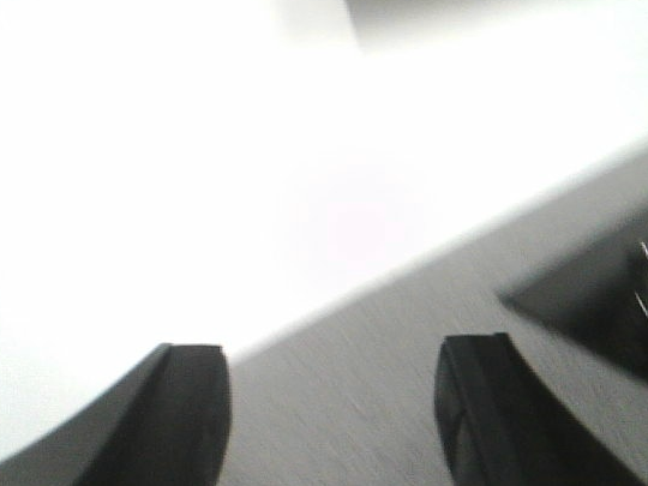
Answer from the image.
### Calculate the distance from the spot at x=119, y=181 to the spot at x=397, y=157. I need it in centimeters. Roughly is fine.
Around 30 cm, point to point.

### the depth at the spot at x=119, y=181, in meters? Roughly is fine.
0.46 m.

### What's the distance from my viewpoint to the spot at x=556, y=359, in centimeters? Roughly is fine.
Roughly 55 cm.

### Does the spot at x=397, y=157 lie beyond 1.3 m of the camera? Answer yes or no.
No.

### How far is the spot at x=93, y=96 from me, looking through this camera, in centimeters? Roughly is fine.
It's 43 cm away.

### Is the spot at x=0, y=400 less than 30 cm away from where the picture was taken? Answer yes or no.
No.

